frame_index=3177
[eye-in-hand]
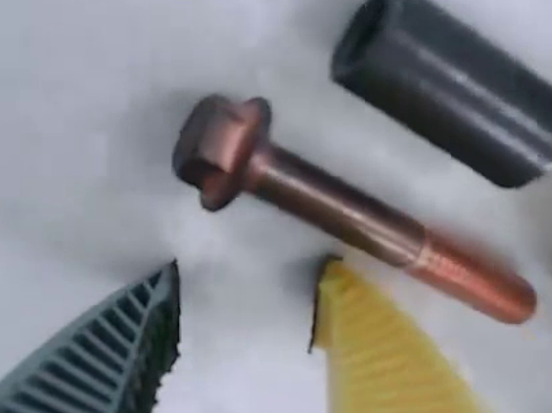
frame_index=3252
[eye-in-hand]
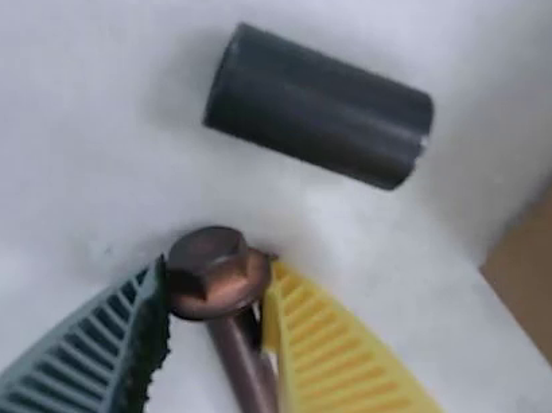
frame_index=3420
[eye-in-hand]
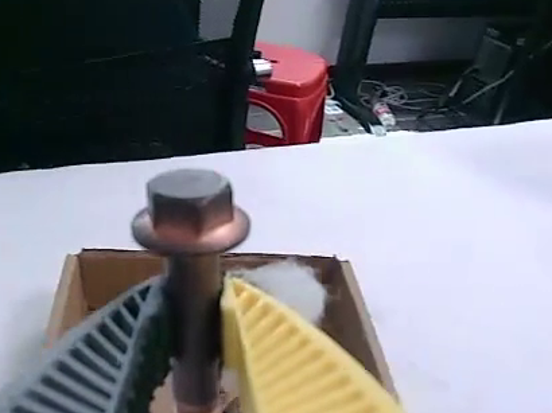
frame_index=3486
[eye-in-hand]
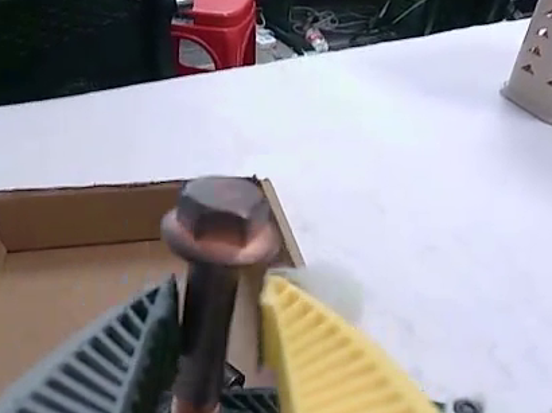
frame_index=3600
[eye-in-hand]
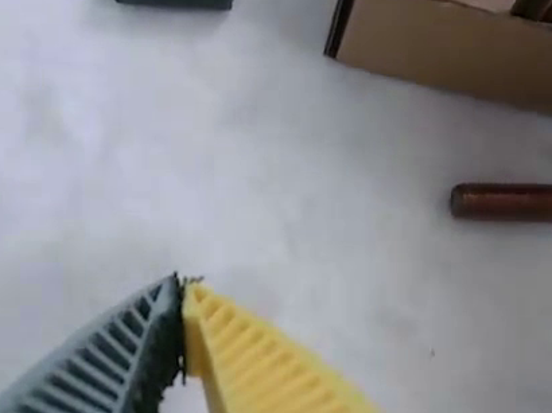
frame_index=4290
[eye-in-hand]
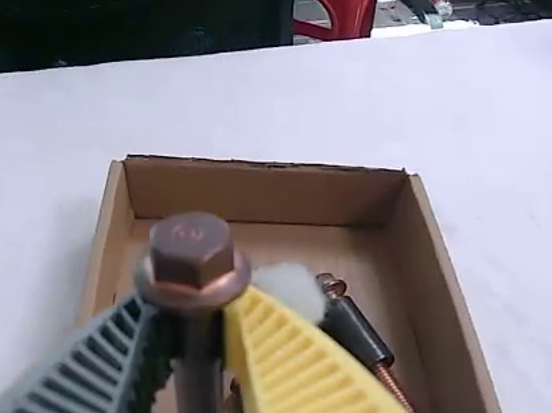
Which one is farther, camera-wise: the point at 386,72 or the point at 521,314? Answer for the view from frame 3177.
The point at 521,314 is further away.

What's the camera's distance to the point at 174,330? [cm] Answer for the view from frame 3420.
Roughly 12.2 cm from the viewpoint.

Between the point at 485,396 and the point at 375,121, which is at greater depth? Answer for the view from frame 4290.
The point at 375,121.

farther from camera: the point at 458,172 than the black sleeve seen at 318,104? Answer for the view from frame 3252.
Yes

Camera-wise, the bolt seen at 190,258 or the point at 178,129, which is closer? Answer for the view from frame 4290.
Looks like the bolt seen at 190,258.

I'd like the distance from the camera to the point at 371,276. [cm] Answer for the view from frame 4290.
The point at 371,276 sits about 34.0 cm away.

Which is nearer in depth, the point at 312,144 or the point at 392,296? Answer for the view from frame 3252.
That would be the point at 312,144.

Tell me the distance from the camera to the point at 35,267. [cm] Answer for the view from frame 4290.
The camera is 32.7 cm from the point at 35,267.

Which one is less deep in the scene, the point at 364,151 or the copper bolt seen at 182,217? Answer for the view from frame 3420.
The copper bolt seen at 182,217 is closer.

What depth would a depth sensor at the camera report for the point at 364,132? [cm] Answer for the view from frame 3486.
50.3 cm from the camera.

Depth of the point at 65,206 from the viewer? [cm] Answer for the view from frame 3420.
47.4 cm.

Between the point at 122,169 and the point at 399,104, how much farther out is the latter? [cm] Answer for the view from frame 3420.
Just about 187.5 cm.

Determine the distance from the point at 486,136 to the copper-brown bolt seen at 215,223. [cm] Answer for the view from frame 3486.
45.1 cm

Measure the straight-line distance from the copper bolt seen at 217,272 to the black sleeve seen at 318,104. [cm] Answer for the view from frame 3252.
Somewhere around 3.6 cm.

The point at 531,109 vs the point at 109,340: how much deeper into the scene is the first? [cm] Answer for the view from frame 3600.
It's 6.6 cm farther away.

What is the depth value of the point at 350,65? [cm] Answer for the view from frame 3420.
It's roughly 233.9 cm from the lens.

